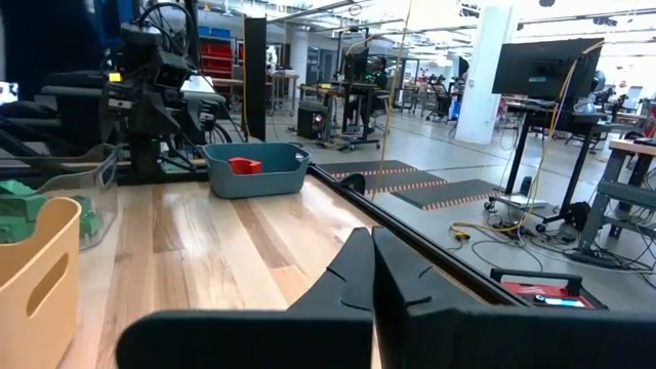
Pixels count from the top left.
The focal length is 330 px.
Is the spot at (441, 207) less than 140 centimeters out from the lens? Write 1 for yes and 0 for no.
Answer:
0
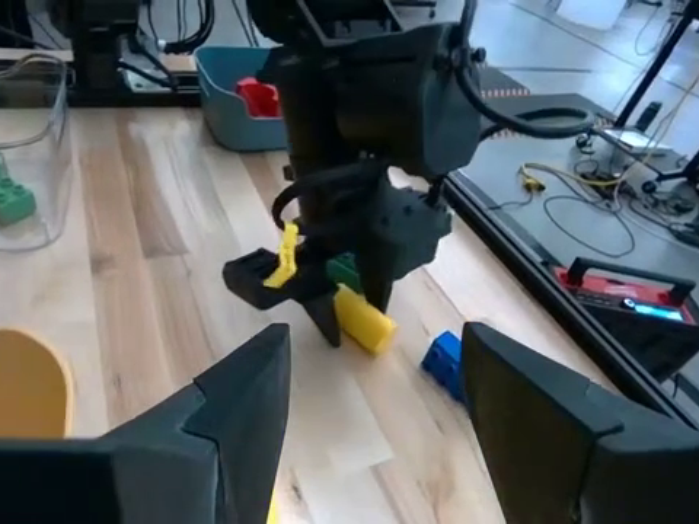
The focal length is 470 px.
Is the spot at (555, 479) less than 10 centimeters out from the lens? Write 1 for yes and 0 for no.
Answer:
1
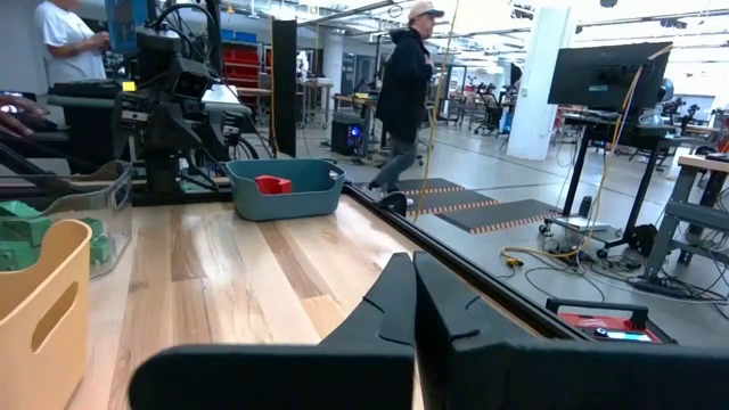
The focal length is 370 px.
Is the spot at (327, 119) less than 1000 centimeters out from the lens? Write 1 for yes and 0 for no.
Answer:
1
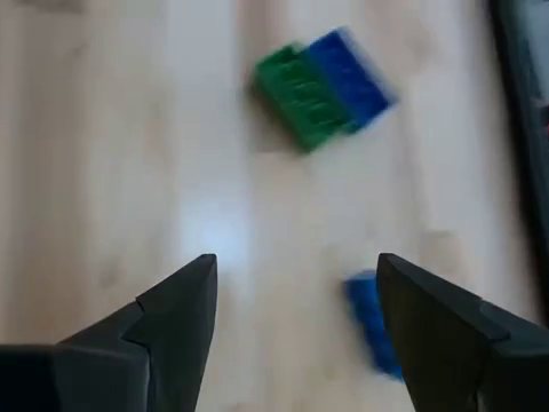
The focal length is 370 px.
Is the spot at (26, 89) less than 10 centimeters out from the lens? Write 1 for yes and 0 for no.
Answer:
0
